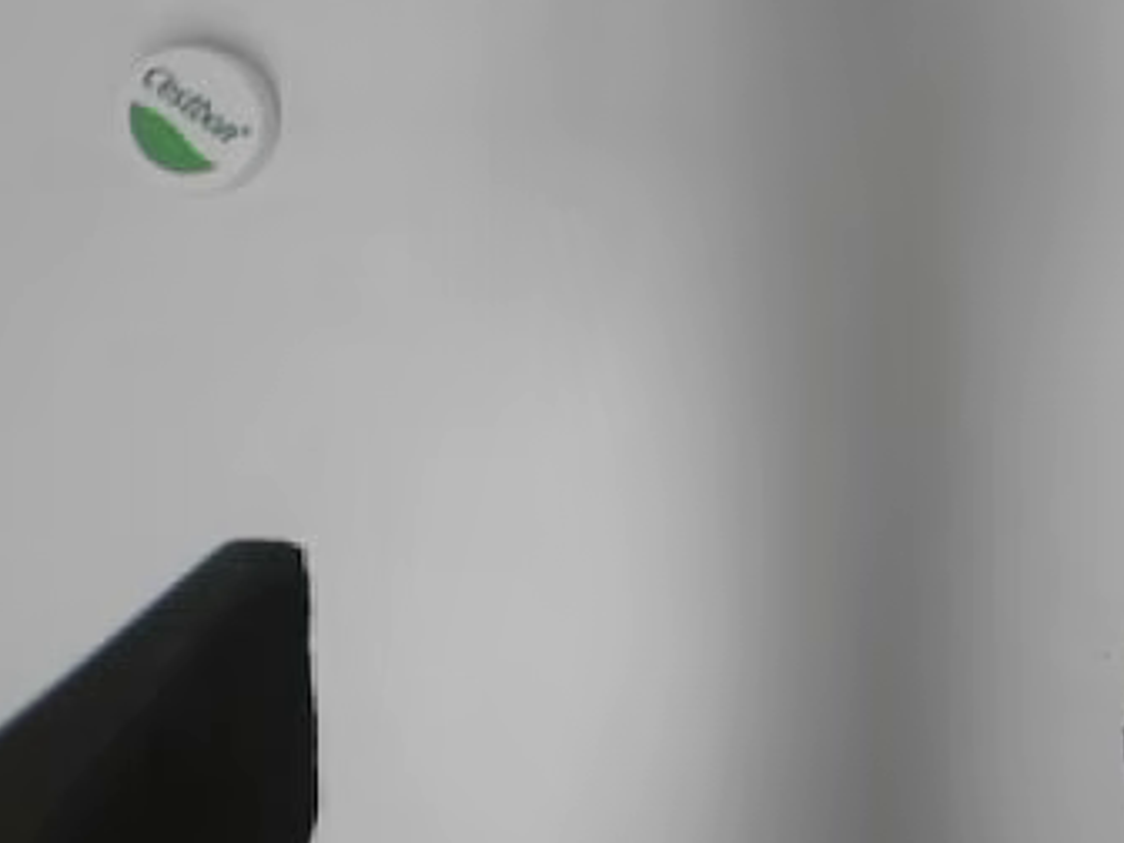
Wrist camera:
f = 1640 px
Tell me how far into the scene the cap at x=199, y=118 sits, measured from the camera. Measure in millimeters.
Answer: The z-distance from the camera to the cap at x=199, y=118 is 349 mm.
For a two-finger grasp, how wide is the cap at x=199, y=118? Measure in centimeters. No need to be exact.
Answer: To grasp the cap at x=199, y=118, the gripper must open about 3 cm.
